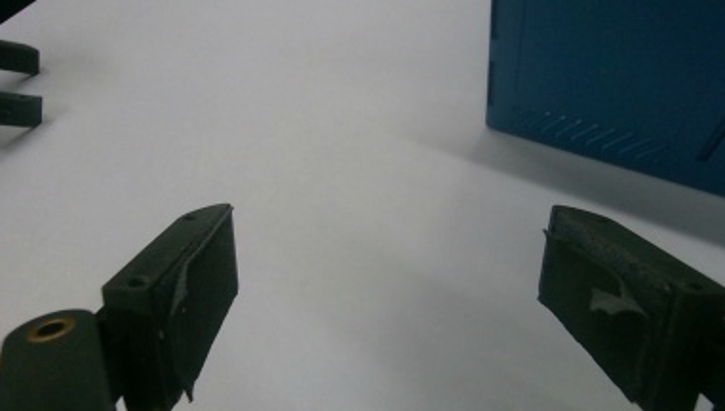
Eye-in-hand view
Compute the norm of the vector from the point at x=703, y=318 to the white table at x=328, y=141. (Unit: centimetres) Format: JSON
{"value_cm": 18.2}
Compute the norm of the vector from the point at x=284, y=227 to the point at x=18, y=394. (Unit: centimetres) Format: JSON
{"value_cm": 15.2}
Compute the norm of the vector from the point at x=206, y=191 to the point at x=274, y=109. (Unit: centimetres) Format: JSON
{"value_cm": 6.5}
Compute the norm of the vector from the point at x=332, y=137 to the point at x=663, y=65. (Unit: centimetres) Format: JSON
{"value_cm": 14.6}
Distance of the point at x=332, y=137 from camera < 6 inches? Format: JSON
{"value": false}
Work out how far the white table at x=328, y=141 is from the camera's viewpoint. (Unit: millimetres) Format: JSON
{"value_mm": 225}
